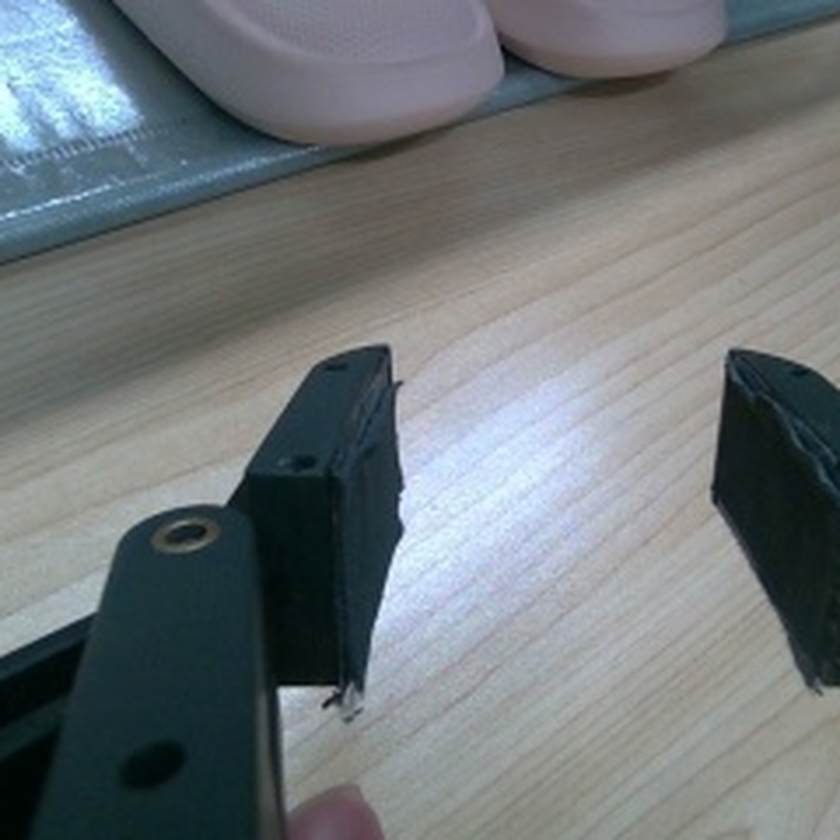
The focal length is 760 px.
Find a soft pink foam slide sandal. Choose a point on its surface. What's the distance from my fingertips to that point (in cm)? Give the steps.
Where the fingertips would meet: at (578, 433), depth ≈ 11.2 cm
Soft pink foam slide sandal: at (334, 71), depth ≈ 19.2 cm
Ahead = object depth − fingertip depth = 19.2 − 11.2 = 8.0 cm
Right of the fingertips ≈ -5.5 cm
Down from the fingertips ≈ -9.0 cm
Total distance = √(ahead² + right² + down²) = √(8.0² + (-5.5)² + (-9.0)²) = 13.2 cm
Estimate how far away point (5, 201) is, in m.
0.183
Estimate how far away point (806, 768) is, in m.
0.163
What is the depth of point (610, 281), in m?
0.228
